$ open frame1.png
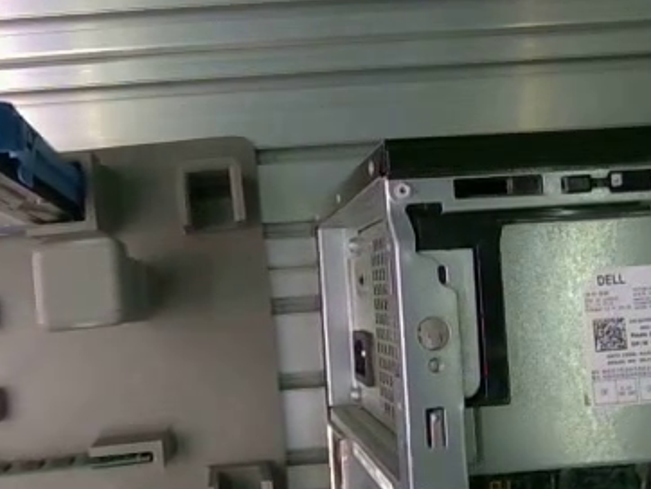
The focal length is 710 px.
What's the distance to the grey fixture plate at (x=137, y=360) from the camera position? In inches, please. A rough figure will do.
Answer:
14 inches.
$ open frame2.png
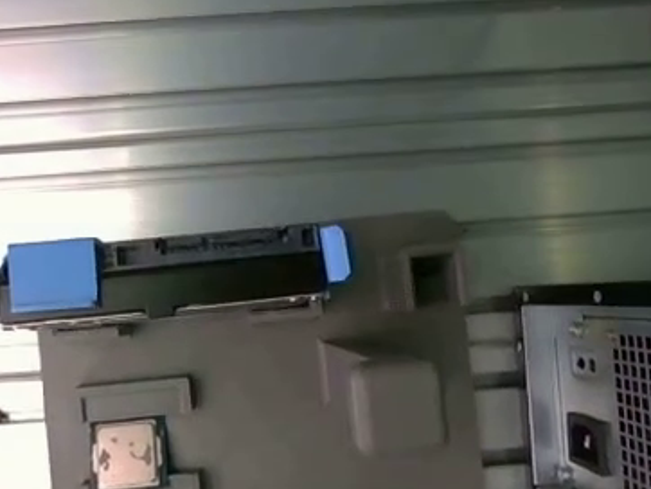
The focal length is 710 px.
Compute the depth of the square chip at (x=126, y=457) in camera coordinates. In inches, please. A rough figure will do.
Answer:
13 inches.
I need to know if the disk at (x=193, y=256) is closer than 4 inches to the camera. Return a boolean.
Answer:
False
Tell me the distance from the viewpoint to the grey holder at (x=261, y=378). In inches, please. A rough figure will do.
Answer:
14 inches.
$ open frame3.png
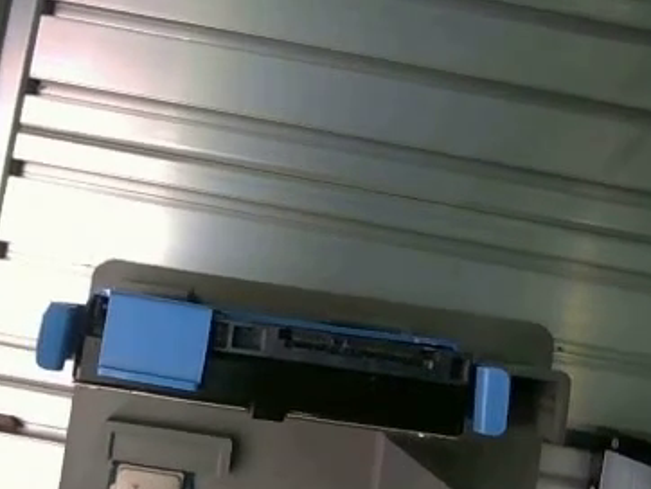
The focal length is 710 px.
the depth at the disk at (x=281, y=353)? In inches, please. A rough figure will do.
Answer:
7 inches.
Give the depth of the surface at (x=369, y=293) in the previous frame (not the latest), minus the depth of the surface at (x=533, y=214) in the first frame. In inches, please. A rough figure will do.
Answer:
6 inches.
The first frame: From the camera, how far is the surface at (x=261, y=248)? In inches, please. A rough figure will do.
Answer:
15 inches.
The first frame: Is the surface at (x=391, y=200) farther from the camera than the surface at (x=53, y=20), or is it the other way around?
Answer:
The surface at (x=53, y=20).
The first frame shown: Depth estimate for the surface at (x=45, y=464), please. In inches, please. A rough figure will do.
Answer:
13 inches.
